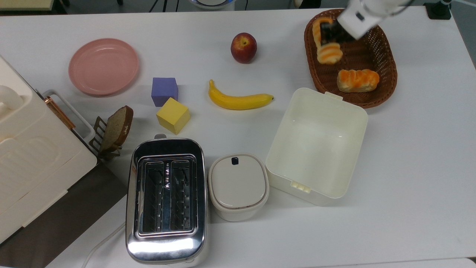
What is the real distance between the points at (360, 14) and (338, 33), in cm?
12.7
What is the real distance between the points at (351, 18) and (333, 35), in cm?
15.2
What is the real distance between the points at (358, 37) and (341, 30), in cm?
11.6
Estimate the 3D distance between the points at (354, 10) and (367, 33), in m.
0.166
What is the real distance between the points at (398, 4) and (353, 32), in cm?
9.6
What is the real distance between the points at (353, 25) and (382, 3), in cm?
6.7
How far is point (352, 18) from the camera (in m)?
0.696
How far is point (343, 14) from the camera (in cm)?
69.8
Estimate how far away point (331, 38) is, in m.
0.852
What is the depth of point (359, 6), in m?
0.696
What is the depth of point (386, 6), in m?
0.667
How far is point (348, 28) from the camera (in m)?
0.704
